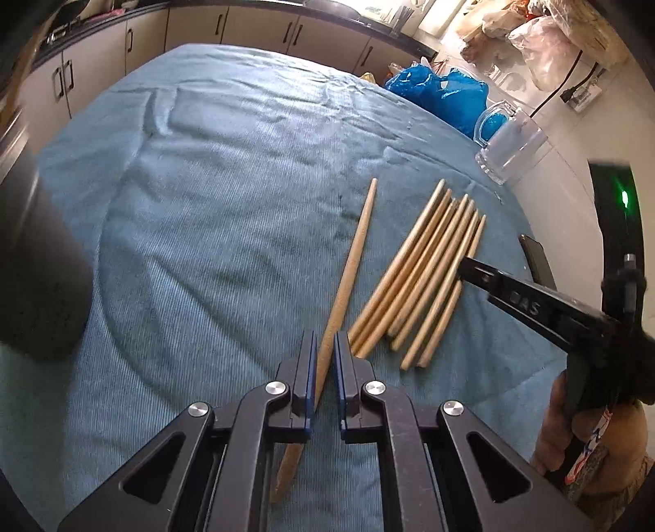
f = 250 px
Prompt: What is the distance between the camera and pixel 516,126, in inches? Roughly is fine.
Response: 11 in

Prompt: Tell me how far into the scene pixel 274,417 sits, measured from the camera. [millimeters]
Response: 68 mm

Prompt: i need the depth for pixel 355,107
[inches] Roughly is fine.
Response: 11 in

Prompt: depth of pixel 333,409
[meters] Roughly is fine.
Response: 0.12 m

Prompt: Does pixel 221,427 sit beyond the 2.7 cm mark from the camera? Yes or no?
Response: yes

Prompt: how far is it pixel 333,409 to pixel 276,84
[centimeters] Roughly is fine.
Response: 34 cm

